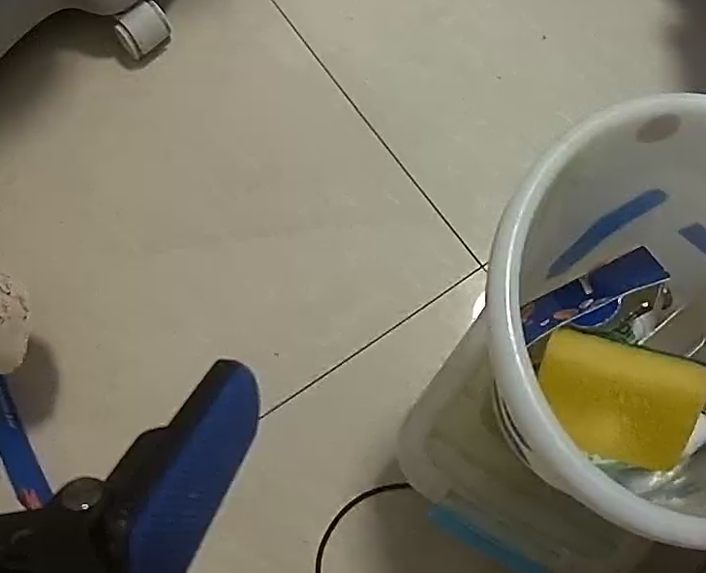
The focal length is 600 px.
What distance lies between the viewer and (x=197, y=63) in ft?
2.014

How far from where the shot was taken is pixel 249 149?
22.58 inches

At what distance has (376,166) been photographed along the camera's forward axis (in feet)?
1.826

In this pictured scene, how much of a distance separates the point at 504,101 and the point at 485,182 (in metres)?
0.098

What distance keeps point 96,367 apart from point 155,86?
0.303 metres

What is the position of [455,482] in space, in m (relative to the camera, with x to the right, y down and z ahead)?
(0.058, 0.122, 0.350)

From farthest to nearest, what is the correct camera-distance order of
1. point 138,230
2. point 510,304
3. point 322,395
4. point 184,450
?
point 138,230 → point 322,395 → point 510,304 → point 184,450

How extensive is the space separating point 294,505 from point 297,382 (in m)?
0.104

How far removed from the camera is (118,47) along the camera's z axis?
633mm

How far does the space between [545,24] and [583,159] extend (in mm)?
464

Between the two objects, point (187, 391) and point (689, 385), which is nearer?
point (689, 385)

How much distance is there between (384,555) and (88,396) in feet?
0.965

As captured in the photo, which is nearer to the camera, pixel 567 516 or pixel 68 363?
pixel 567 516

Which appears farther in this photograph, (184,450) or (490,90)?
(490,90)

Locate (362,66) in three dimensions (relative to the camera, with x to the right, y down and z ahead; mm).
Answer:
(5, -228, 595)

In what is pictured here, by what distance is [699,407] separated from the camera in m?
0.252

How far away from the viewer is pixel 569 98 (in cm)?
56.6

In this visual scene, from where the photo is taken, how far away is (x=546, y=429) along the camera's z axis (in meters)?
0.180

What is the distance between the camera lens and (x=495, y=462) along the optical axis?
0.350 m

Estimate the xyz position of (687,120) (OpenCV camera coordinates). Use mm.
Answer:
(143, -70, 220)

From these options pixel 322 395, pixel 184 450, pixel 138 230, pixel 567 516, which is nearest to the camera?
pixel 184 450

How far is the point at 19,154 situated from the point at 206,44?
25.4cm

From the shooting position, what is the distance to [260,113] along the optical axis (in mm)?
586
